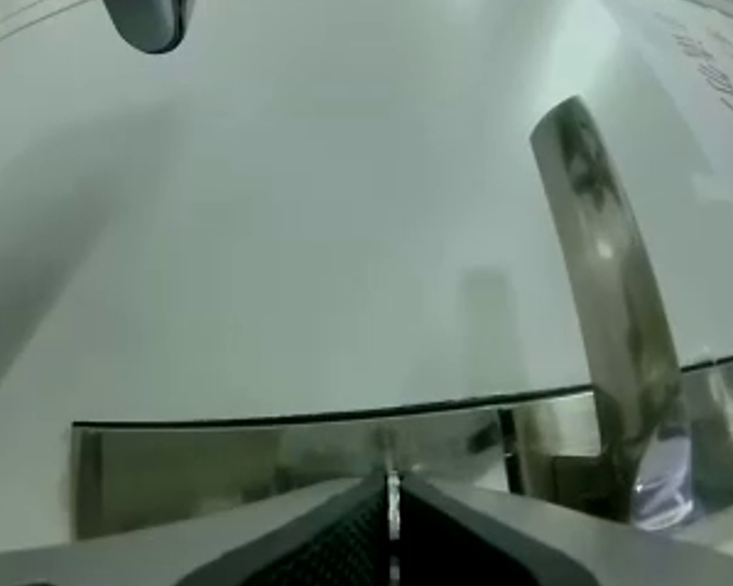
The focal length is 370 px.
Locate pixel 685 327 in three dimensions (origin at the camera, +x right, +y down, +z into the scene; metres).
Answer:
(0.164, 0.017, 0.152)

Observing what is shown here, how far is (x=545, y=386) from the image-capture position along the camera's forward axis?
0.15 meters

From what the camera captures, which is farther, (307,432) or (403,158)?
(403,158)

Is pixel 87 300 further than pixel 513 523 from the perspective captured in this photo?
Yes

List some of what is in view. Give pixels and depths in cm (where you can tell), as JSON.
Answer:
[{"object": "lock plate", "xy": [246, 459], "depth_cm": 13.3}, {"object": "key", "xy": [391, 511]}]

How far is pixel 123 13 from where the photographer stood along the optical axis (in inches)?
4.86

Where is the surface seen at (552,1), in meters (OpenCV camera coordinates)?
(0.168, -0.274, 0.269)

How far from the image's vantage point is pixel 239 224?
0.594ft

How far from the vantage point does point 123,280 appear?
0.17 meters

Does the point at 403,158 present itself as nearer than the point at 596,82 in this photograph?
Yes

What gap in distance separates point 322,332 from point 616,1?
0.44m

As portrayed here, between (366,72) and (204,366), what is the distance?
20.1 centimetres

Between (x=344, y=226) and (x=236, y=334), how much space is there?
0.07 metres

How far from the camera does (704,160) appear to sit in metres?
0.20

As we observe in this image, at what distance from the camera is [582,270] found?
0.325 ft

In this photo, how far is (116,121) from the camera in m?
0.22

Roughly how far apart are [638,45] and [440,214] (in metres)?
0.28

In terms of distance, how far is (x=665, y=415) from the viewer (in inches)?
2.90
